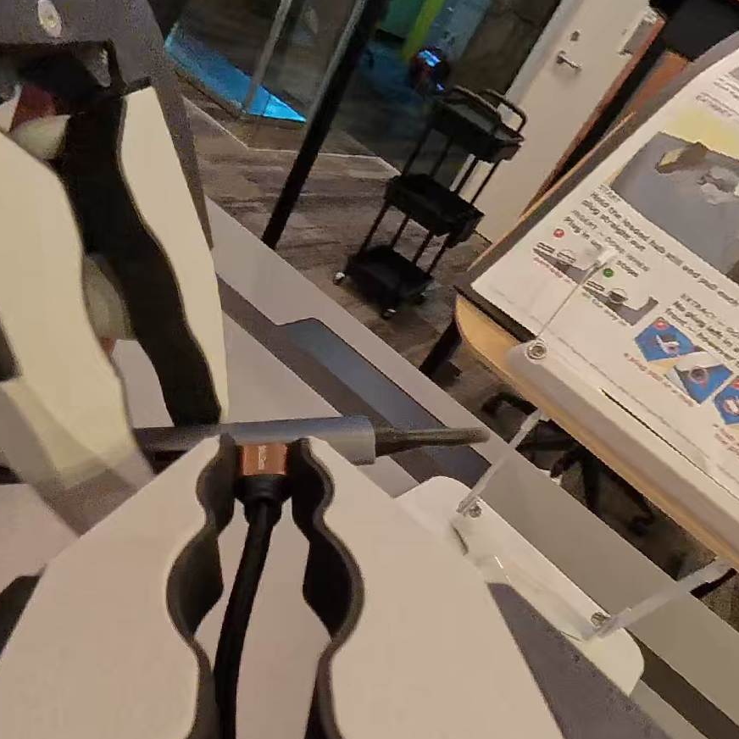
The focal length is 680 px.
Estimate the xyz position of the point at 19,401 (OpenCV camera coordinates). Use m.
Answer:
(-0.062, 0.006, 0.114)

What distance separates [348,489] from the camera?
113 millimetres

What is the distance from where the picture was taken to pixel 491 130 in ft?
8.152

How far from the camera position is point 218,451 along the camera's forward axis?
12.0 cm

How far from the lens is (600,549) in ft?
2.218

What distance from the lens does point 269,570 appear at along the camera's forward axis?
0.429 metres

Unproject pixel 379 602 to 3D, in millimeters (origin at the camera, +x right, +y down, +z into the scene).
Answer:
(1, 31, 87)

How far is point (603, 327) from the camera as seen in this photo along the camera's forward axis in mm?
471

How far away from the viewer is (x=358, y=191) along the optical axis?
3928 mm

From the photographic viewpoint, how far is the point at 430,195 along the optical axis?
9.072ft

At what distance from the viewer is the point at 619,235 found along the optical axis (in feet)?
1.644
